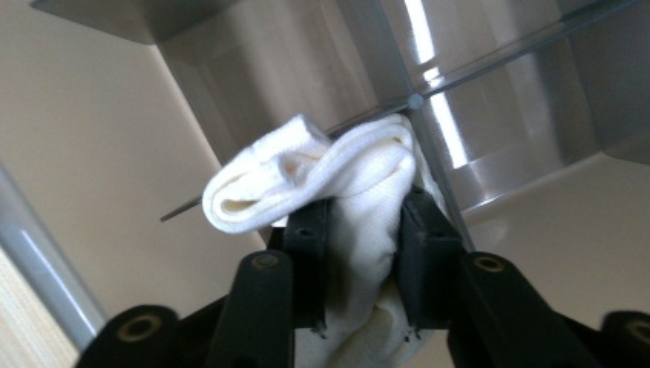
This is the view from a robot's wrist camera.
the spot at (86,72) observed depth: 3.4 inches
foreground pick, the spot at (123,108) vs the spot at (216,166): The spot at (123,108)
the spot at (627,121) depth from viewpoint: 4.7 inches
